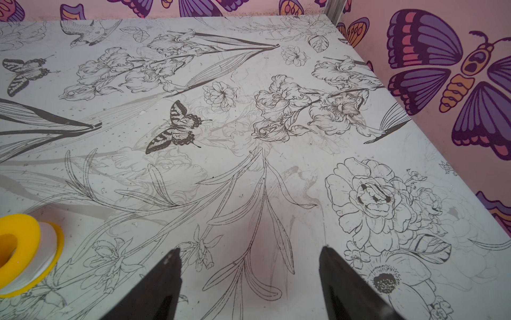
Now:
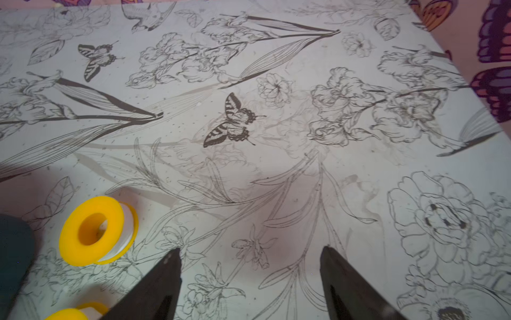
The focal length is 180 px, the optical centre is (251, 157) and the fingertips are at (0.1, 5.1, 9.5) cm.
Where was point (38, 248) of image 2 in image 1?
out of view
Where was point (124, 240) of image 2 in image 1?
[42, 263]
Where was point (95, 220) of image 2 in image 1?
[6, 245]
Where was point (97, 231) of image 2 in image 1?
[8, 257]
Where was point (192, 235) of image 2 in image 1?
[129, 246]
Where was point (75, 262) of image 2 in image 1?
out of view
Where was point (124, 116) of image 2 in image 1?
[54, 129]
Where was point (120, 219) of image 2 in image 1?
[35, 239]
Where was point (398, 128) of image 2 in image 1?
[331, 123]
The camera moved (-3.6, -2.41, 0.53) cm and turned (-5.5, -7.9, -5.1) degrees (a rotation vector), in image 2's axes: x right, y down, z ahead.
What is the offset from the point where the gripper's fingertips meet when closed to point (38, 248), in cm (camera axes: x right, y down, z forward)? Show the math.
In image 1: out of view, so can't triangulate
Estimated depth ≈ 18.4 cm
Right of the camera ≈ -21.8 cm
Down from the camera ≈ 8.8 cm
Offset = (right, down, depth) − fingertips = (-21.8, 8.8, 18.4) − (0.1, 5.1, 9.5) = (-21.9, 3.7, 8.9) cm
Would closing now pinch that exact spot? no
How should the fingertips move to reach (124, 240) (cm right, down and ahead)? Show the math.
In image 1: (42, 263)
Lens distortion: small
Without the rotation = (42, 263) rotated by (5.5, 7.9, 5.1) degrees = (93, 215)
Parallax in x = 93 − 124 = -31 px
Pixels from centre = 93 − 251 = -158 px
Depth = (focal length × move right − pixels from centre × move ahead) / parallax = (180 × (-3.6) − (-158) × 0.53) / (-31) = (-648 − (-83.74)) / (-31) = -564.26 / (-31) = 18.2 cm
Right of the camera ≈ -12.8 cm
Down from the camera ≈ 7.9 cm
Offset = (right, down, depth) − fingertips = (-12.8, 7.9, 18.2) − (0.1, 5.1, 9.5) = (-12.9, 2.8, 8.7) cm
Would closing now pinch that exact spot? no
